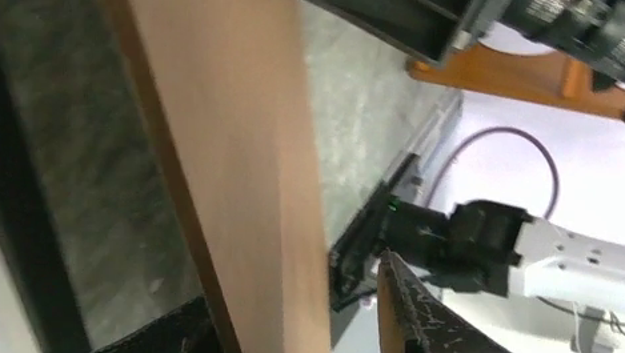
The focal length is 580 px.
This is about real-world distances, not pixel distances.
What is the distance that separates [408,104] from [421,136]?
0.266 ft

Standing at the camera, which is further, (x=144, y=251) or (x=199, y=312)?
(x=144, y=251)

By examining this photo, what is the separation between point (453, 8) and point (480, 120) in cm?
57.9

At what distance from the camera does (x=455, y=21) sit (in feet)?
0.86

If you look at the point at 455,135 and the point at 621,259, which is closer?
the point at 621,259

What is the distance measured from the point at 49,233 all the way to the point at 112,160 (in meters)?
0.05

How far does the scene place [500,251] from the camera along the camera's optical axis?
1.696 feet

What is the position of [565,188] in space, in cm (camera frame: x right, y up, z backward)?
(36.3, -1.7, -79.9)

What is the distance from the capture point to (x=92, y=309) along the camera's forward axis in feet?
0.90

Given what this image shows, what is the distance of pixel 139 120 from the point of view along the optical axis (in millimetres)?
270

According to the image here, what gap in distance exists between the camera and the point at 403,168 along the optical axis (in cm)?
63.7

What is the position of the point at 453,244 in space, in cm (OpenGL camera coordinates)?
(13.5, -6.5, -53.7)

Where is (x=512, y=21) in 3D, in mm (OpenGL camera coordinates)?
(106, 81, -298)

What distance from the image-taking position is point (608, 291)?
1.555 feet

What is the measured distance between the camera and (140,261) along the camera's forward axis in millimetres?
294

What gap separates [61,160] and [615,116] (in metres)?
0.45

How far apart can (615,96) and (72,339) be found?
458mm

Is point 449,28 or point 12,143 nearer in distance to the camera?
point 12,143

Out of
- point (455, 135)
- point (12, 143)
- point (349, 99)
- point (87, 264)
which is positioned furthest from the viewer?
point (455, 135)

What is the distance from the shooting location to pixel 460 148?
0.85 m

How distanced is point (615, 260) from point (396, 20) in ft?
1.12

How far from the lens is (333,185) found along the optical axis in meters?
0.48

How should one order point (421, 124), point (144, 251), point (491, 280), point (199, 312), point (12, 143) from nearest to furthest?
1. point (199, 312)
2. point (12, 143)
3. point (144, 251)
4. point (491, 280)
5. point (421, 124)
